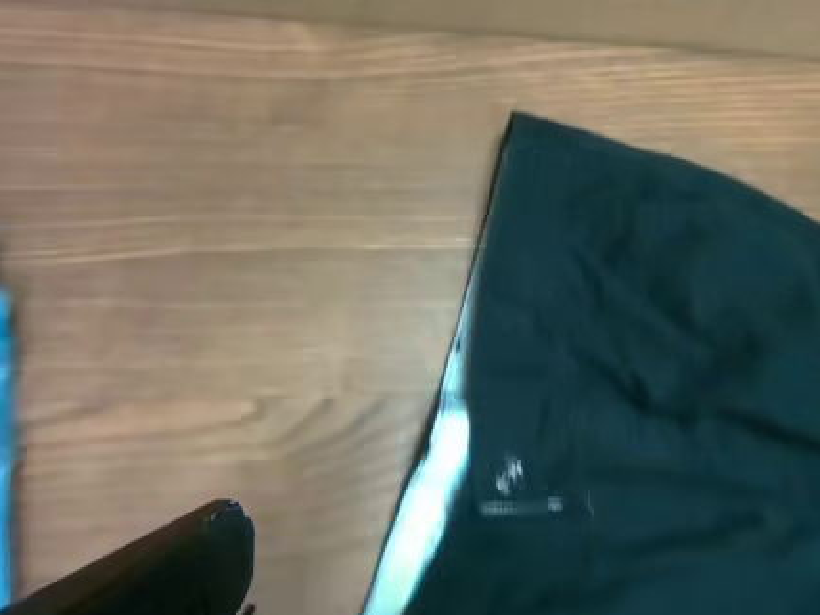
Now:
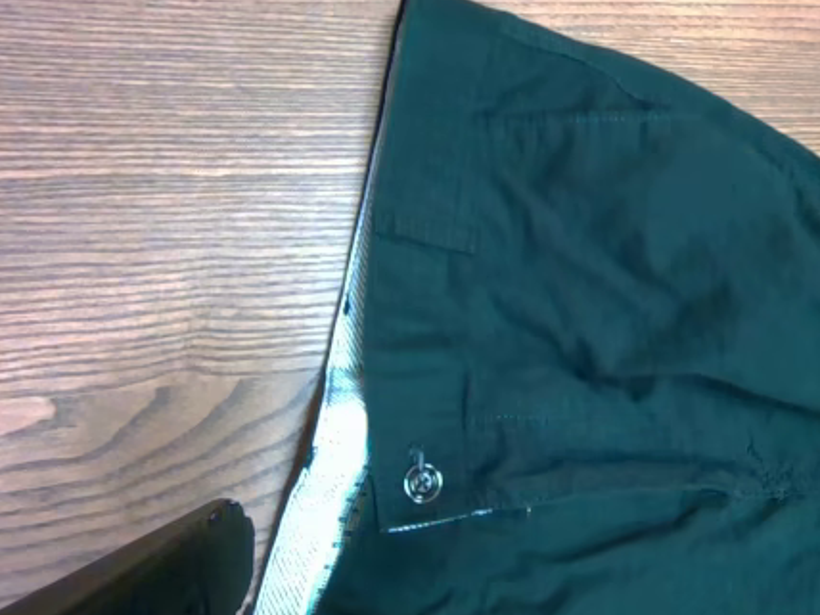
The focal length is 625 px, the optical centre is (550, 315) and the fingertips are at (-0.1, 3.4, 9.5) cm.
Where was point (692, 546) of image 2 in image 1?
[730, 556]
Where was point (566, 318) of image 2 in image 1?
[625, 361]
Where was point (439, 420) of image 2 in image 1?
[524, 433]
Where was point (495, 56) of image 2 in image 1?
[575, 162]
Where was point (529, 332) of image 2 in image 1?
[595, 370]
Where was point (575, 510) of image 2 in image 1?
[629, 514]
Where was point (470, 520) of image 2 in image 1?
[545, 516]
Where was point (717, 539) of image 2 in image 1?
[753, 552]
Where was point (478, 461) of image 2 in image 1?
[553, 467]
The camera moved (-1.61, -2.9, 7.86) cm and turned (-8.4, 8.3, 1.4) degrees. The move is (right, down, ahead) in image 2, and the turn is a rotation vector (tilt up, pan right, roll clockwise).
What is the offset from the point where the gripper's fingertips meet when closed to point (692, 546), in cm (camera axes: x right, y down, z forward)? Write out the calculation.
In image 1: (730, 556)
Lens distortion: small
Corrected for the turn = (730, 556) rotated by (8.4, -8.3, -1.4) degrees = (634, 447)
Disparity in y = 447 - 546 = -99 px
Pixels from centre = 447 - 315 = 132 px
Depth = (focal length * move down - pixels from centre * move ahead) / disparity = (625 * (-2.9) - 132 * 7.86) / (-99) = (-1812.5 - 1037.52) / (-99) = -2850.02 / (-99) = 28.8 cm
Right of the camera = (x - centre x) * depth / focal length = (692 - 550) * 28.8 / 625 = 6.5 cm
Down from the camera = (y - centre y) * depth / focal length = (546 - 315) * 28.8 / 625 = 10.6 cm
Offset = (right, down, depth) - fingertips = (6.5, 10.6, 28.8) - (-0.1, 3.4, 9.5) = (6.6, 7.2, 19.3) cm
Would closing now pinch that exact spot? no
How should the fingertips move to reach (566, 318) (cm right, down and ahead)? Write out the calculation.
In image 1: (625, 361)
Lens distortion: small
Corrected for the turn = (625, 361) rotated by (8.4, -8.3, -1.4) degrees = (534, 268)
Disparity in y = 268 - 318 = -50 px
Pixels from centre = 268 - 315 = -47 px
Depth = (focal length * move down - pixels from centre * move ahead) / disparity = (625 * (-2.9) - (-47) * 7.86) / (-50) = (-1812.5 - (-369.42)) / (-50) = -1443.08 / (-50) = 28.9 cm
Right of the camera = (x - centre x) * depth / focal length = (566 - 550) * 28.9 / 625 = 0.7 cm
Down from the camera = (y - centre y) * depth / focal length = (318 - 315) * 28.9 / 625 = 0.1 cm
Offset = (right, down, depth) - fingertips = (0.7, 0.1, 28.9) - (-0.1, 3.4, 9.5) = (0.8, -3.3, 19.4) cm
Would closing now pinch that exact spot? no
